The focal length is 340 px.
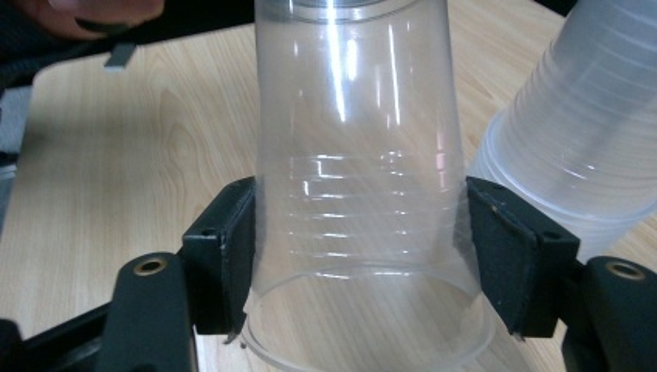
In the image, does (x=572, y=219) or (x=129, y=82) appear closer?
(x=572, y=219)

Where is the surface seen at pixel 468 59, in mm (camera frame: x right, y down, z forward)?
(151, -135, 360)

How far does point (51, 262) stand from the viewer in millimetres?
212

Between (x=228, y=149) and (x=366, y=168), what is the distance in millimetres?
208

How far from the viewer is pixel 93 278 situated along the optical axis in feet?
0.67

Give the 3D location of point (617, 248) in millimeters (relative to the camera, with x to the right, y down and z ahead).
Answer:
(188, 41, 217)

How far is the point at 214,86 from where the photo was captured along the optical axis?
1.085 ft

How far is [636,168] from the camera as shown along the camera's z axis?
111mm

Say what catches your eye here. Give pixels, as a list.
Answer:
- single clear cup (352, 155)

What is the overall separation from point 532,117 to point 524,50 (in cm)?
30.9

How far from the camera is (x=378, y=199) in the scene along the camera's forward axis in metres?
0.09

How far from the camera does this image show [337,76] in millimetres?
91

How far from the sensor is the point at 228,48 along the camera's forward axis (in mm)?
376

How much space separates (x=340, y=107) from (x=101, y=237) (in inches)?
8.30

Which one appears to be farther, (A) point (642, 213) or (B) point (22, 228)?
(B) point (22, 228)

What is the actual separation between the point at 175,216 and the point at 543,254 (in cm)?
22.6

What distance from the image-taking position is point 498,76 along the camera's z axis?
0.34 m

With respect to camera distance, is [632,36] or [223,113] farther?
[223,113]
